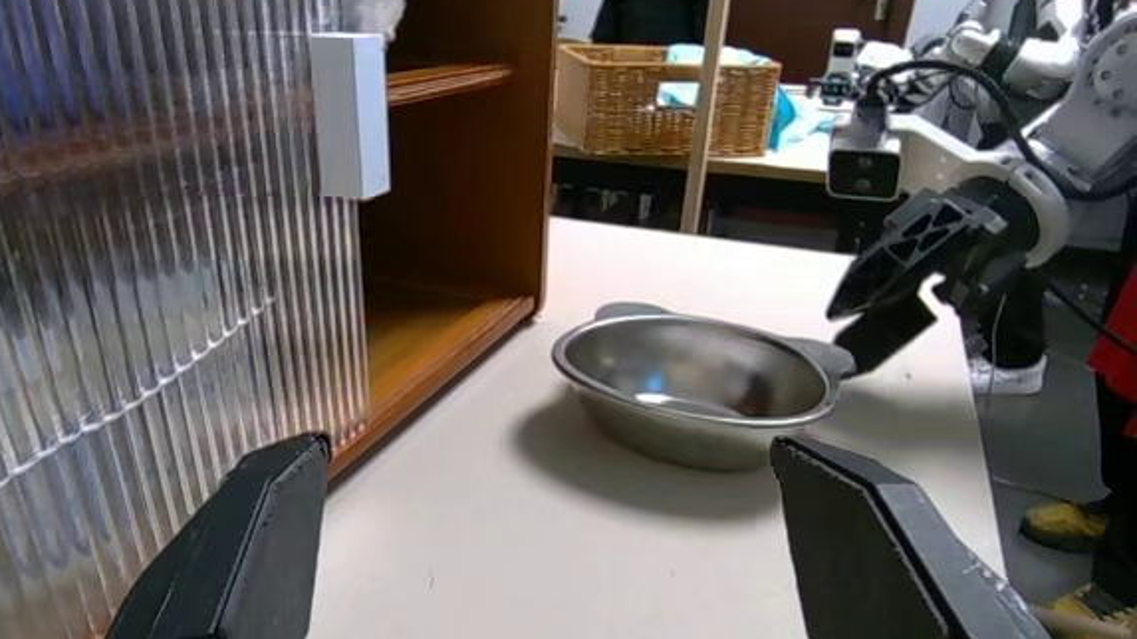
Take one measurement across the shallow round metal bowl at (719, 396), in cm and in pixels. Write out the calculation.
Real size ≈ 13.3 cm
Edge pixels: (554, 361), (820, 418)
Apparent size = √((820 - 554)² + (418 - 361)²) = 272 px
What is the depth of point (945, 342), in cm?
53.3
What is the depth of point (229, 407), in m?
0.291
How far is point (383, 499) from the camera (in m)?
0.354
